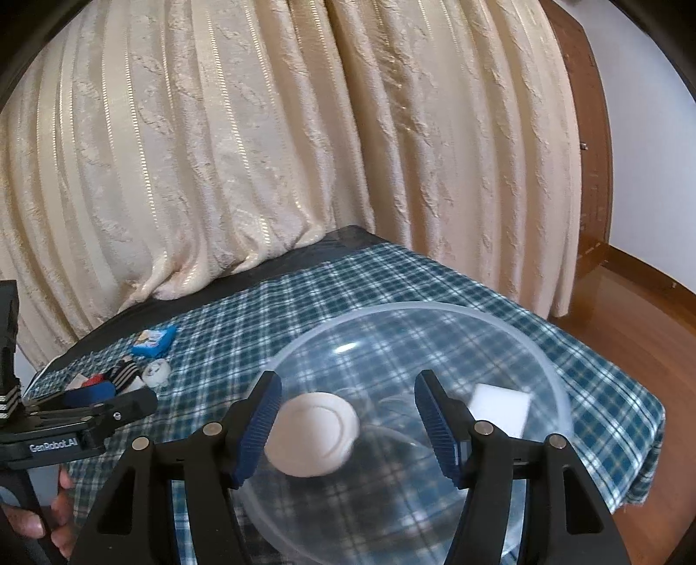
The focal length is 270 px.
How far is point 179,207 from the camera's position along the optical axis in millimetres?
472

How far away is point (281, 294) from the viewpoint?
40.3cm

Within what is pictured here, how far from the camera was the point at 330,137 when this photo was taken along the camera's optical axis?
0.50 m

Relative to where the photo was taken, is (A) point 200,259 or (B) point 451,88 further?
(B) point 451,88

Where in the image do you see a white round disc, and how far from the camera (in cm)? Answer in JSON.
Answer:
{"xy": [311, 434], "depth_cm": 16.2}

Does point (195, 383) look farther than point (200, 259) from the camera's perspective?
No

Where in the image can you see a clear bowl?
(435, 306)

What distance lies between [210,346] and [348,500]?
26.6 centimetres

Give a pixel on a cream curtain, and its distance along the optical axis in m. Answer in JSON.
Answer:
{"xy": [260, 152], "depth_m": 0.486}

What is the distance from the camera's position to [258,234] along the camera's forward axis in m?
0.53

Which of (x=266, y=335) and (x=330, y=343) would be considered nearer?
(x=330, y=343)

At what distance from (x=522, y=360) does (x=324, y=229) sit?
1.610 feet

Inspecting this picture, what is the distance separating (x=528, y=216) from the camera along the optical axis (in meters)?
0.83

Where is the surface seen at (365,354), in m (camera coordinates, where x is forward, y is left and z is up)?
(0.252, -0.015, -0.046)

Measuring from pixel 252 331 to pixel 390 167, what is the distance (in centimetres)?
45.5

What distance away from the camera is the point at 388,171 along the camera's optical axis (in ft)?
1.79

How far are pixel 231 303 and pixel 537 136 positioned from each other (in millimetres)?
1106

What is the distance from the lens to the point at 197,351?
31.4 centimetres

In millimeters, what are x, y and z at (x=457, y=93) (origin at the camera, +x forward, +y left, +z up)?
(553, -315, 621)

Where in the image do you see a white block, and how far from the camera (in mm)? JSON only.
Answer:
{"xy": [500, 409], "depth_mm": 141}

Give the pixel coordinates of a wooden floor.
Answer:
(643, 330)

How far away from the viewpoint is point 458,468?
0.06m
